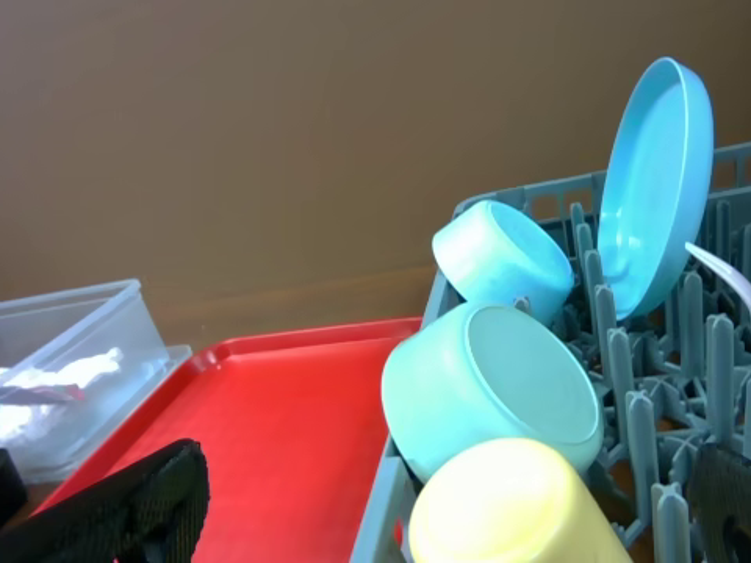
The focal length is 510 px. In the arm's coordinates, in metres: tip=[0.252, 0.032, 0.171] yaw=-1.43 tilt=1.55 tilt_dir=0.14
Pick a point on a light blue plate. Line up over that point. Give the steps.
Light blue plate: at (664, 143)
Where the gripper would land: below the image
Error right in the image ≈ 0.156 m
Error up in the image ≈ 0.319 m
Image right, in the arm's axes = (cos(yaw), sin(yaw)) = (cos(-1.43), sin(-1.43)) = (0.140, -0.990)
Image up, in the arm's axes = (-sin(yaw), cos(yaw)) = (0.990, 0.140)
Move = error right * image right + error up * image up = 0.156 * (0.140, -0.990) + 0.319 * (0.990, 0.140) = (0.338, -0.110) m
Target = tip + move = (0.252, 0.032) + (0.338, -0.110) = (0.590, -0.078) m
Length of the move = sqrt(0.338^2 + (-0.110)^2) = 0.355 m
Lined up before the move (within 0.02 m)? 0.355 >= 0.02, so no
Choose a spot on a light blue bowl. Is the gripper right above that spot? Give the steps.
Light blue bowl: at (482, 382)
Where the gripper would land: below the image
Error right in the image ≈ -0.001 m
Error up in the image ≈ 0.110 m
Image right, in the arm's axes = (cos(yaw), sin(yaw)) = (cos(-1.43), sin(-1.43)) = (0.140, -0.990)
Image up, in the arm's axes = (-sin(yaw), cos(yaw)) = (0.990, 0.140)
Move = error right * image right + error up * image up = -0.001 * (0.140, -0.990) + 0.110 * (0.990, 0.140) = (0.109, 0.016) m
Target = tip + move = (0.252, 0.032) + (0.109, 0.016) = (0.361, 0.048) m
Length of the move = sqrt(0.109^2 + 0.016^2) = 0.110 m
Lined up (within 0.02 m)? 0.110 >= 0.02, so no
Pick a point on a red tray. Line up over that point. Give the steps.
Red tray: at (271, 398)
Where the gripper would land: below the image
Error right in the image ≈ -0.209 m
Error up in the image ≈ 0.296 m
Image right, in the arm's axes = (cos(yaw), sin(yaw)) = (cos(-1.43), sin(-1.43)) = (0.140, -0.990)
Image up, in the arm's axes = (-sin(yaw), cos(yaw)) = (0.990, 0.140)
Move = error right * image right + error up * image up = -0.209 * (0.140, -0.990) + 0.296 * (0.990, 0.140) = (0.264, 0.248) m
Target = tip + move = (0.252, 0.032) + (0.264, 0.248) = (0.516, 0.280) m
Length of the move = sqrt(0.264^2 + 0.248^2) = 0.362 m
Lined up before the move (within 0.02 m)? 0.362 >= 0.02, so no
